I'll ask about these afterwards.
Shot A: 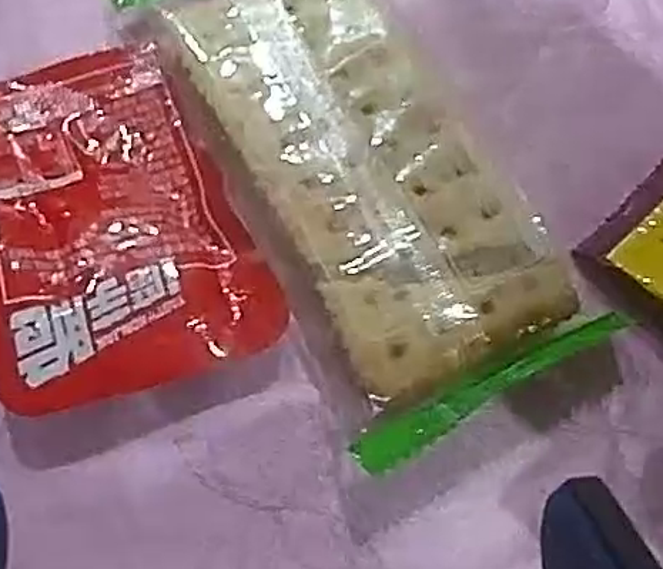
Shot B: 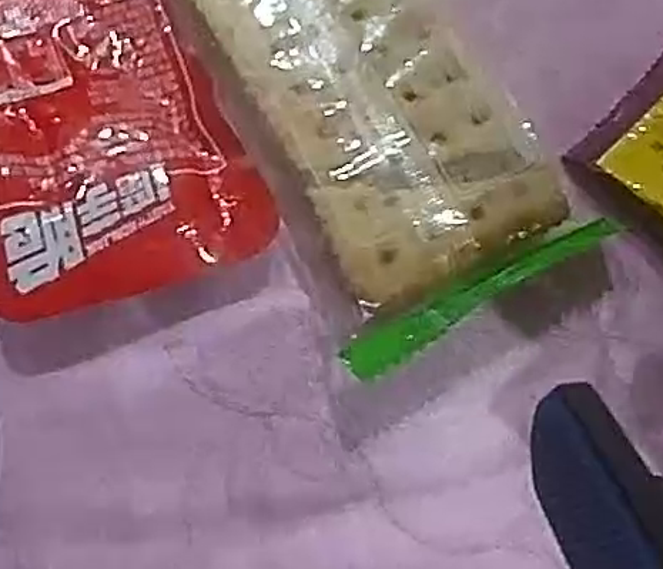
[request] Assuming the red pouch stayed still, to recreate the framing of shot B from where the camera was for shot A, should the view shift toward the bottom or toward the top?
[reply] toward the bottom
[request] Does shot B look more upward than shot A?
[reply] no
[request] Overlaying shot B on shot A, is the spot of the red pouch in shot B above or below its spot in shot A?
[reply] above
